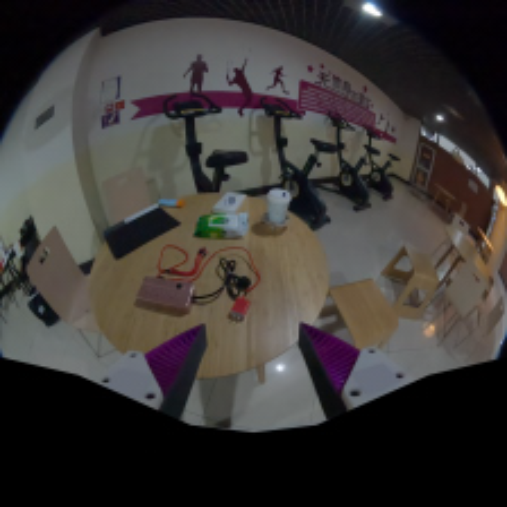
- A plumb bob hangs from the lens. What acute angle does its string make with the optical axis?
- 49°
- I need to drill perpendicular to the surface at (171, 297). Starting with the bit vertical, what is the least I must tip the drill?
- 2°
